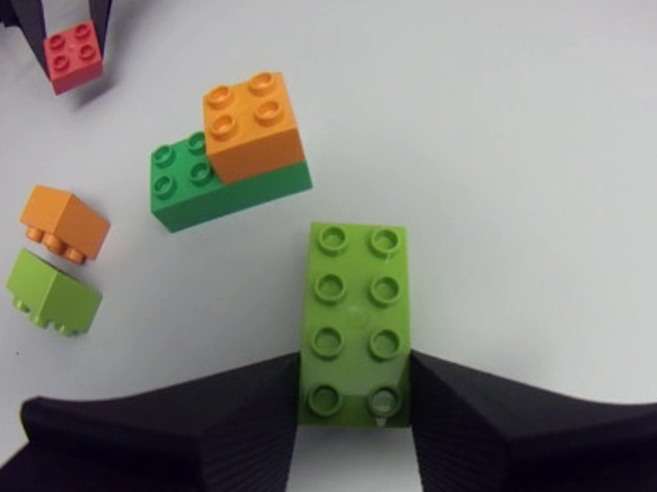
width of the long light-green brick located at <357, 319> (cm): 3
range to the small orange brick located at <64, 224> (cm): 12
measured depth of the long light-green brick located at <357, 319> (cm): 11
